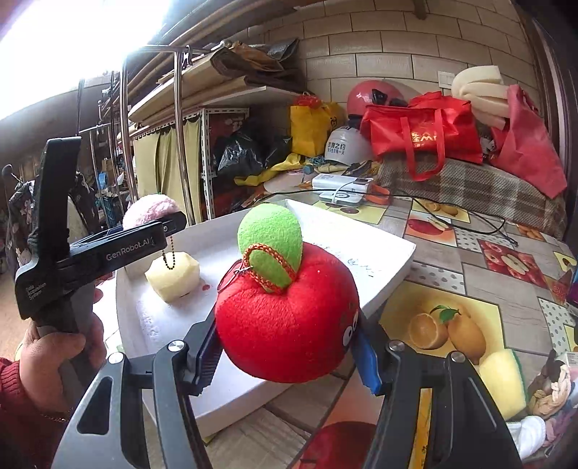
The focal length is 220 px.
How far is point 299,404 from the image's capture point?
5.15 inches

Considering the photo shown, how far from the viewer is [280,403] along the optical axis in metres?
0.13

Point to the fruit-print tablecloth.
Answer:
(506, 260)

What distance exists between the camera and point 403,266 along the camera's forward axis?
206 mm

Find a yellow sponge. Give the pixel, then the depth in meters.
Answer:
[173,276], 0.221 meters

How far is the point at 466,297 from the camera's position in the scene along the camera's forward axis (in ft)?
0.67

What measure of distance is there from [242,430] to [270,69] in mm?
1130

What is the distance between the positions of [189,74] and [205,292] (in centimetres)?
81.5

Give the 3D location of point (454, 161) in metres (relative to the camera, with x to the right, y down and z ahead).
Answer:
(0.503, -0.251, 0.493)

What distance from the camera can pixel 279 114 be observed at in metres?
1.06

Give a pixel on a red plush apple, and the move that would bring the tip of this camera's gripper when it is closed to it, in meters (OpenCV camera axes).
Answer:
(285, 318), offset (-0.002, -0.010, -0.051)

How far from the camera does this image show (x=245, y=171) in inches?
37.88

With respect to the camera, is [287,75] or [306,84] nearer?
[287,75]

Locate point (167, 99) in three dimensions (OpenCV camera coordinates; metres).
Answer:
(-0.566, -0.689, 0.782)

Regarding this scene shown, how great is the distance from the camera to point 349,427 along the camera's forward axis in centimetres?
11.0

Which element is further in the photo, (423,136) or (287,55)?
(287,55)

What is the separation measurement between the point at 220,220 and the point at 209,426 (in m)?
0.29

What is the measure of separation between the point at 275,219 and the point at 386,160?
68.7 cm

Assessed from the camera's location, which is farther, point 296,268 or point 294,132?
point 294,132

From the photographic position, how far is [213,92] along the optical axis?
0.68 m

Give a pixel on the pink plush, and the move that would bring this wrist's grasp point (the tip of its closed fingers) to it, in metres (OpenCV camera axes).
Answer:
(151,209), offset (-0.127, -0.070, 0.051)
